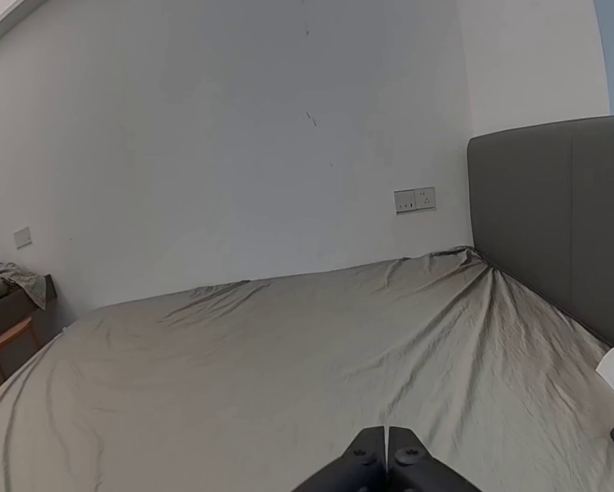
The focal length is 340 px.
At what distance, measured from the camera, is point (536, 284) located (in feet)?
2.66

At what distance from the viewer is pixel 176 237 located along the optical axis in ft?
5.04

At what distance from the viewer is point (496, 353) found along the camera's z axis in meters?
0.62

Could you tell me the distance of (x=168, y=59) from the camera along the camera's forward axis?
1.37 meters

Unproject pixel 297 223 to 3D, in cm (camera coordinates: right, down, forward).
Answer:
(-4.3, -9.7, 146.7)

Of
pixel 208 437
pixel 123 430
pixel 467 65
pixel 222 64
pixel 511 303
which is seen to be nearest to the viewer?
pixel 208 437

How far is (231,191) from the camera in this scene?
1.47m

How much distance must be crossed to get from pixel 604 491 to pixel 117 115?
2030mm

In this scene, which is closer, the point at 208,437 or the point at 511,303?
the point at 208,437

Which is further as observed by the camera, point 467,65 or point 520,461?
point 467,65

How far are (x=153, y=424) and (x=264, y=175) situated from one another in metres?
1.05

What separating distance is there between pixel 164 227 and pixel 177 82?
65.7cm

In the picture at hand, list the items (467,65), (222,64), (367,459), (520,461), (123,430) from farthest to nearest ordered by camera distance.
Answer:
(222,64) → (467,65) → (123,430) → (520,461) → (367,459)

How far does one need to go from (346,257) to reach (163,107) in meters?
1.09

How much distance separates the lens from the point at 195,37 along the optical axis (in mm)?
1337

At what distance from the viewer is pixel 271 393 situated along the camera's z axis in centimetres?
68.4

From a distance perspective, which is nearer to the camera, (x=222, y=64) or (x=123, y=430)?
(x=123, y=430)

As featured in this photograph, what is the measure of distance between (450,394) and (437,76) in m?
1.28

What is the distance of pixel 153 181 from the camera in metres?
1.49

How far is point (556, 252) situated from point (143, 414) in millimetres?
1090

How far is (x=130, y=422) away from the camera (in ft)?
2.16

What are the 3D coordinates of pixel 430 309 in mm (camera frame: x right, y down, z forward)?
(351, 182, 906)

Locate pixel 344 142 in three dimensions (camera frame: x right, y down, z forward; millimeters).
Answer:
(142, -434, 1374)
